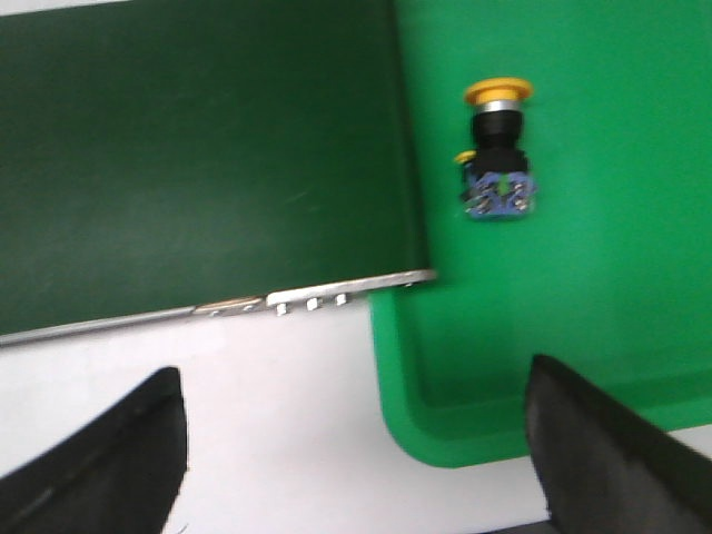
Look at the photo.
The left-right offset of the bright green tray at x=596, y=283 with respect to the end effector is 5.6 in to the right.
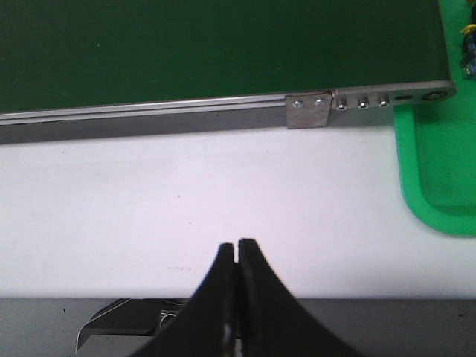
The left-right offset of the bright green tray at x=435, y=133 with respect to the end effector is 6.4 in to the right.
